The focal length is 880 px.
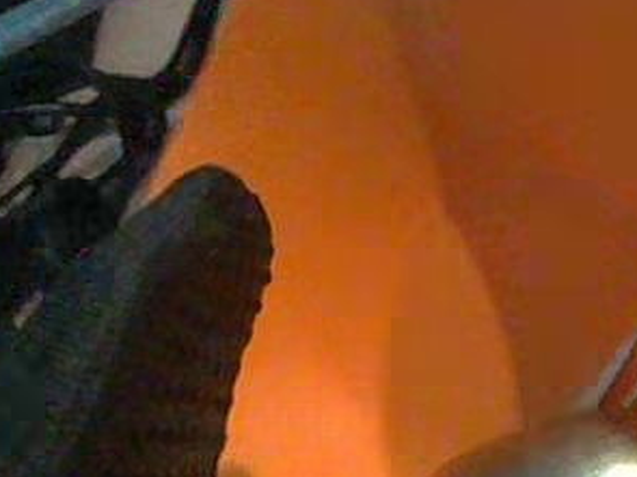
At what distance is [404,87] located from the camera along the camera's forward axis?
16.5cm

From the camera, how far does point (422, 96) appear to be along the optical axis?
0.16 m

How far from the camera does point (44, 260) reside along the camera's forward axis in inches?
15.47

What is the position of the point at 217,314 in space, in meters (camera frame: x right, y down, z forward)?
(-0.010, 0.007, 0.093)

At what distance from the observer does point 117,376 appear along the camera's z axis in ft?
0.24

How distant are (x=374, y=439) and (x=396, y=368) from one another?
0.01m

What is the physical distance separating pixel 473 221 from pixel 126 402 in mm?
104

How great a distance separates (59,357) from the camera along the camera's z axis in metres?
0.07

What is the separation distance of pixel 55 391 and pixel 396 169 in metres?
0.11

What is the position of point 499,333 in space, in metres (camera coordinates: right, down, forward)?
(0.034, 0.018, 0.162)

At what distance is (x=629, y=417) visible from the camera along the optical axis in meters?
0.13

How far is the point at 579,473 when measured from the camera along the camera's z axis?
13.0cm

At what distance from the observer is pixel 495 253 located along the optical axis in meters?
0.16

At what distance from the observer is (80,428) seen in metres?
0.07

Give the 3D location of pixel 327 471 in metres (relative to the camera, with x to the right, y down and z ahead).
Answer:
(0.002, 0.043, 0.171)
